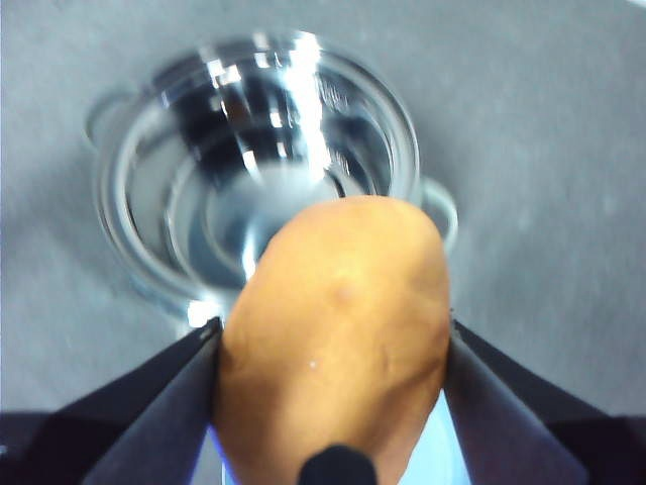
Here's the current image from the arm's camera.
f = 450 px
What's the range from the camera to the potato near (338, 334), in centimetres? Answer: about 9.5 centimetres
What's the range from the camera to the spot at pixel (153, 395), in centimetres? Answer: about 8.7 centimetres
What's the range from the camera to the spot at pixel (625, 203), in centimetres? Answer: about 44.9 centimetres
